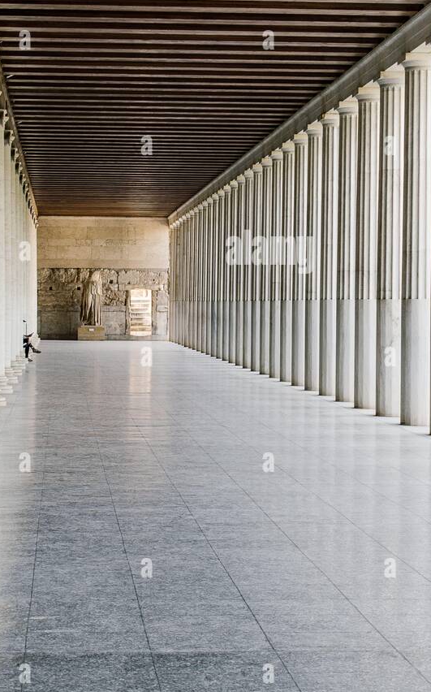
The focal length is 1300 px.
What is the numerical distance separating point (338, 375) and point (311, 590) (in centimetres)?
2111

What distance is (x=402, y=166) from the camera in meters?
25.8

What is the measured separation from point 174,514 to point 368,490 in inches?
113

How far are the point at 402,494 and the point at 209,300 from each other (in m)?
45.9

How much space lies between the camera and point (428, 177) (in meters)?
24.5

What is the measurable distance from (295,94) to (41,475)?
59.6 feet

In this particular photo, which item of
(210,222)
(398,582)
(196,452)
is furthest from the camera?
(210,222)

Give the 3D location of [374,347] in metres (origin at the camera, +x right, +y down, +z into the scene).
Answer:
(3.46, 0.03, 28.27)

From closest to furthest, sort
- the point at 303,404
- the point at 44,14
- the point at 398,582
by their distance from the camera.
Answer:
the point at 398,582 < the point at 44,14 < the point at 303,404

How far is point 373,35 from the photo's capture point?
2434 cm

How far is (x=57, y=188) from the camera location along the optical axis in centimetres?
5941

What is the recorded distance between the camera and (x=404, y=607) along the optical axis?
28.9ft

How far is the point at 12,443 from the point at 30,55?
10.6 metres

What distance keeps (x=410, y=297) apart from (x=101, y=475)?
33.9 feet

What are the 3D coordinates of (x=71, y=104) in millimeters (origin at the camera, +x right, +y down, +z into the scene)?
(-3598, -6046, 32604)

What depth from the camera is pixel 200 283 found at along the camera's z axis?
6351 cm

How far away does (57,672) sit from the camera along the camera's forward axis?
23.4 feet

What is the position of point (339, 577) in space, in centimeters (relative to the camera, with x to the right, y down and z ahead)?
(93, 172, 976)

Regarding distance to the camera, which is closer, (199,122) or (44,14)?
(44,14)

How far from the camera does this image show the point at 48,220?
79.8 meters

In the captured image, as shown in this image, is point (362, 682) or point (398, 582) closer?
point (362, 682)

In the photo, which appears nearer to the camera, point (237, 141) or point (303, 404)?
point (303, 404)

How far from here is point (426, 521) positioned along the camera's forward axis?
12456 mm
